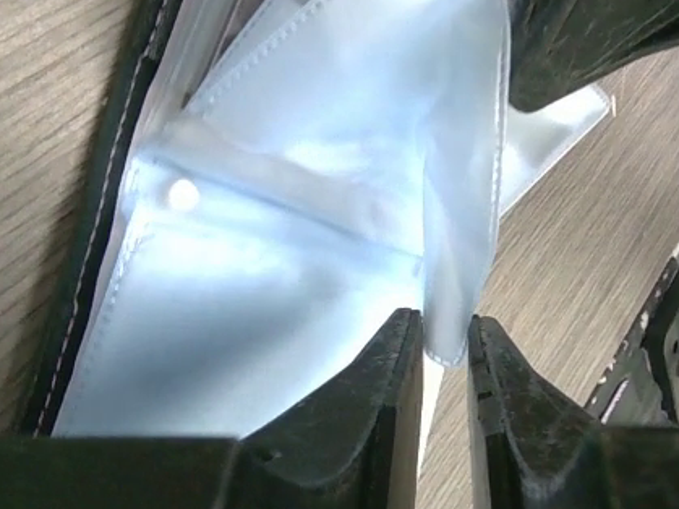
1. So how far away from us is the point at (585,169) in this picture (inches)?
9.4 in
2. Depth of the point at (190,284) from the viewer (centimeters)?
13.3 cm
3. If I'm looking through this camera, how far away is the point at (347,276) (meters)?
0.152 m
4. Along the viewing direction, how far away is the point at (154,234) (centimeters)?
12.8 cm
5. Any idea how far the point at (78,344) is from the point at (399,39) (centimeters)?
7.7 cm
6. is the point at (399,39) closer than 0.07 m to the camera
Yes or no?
no
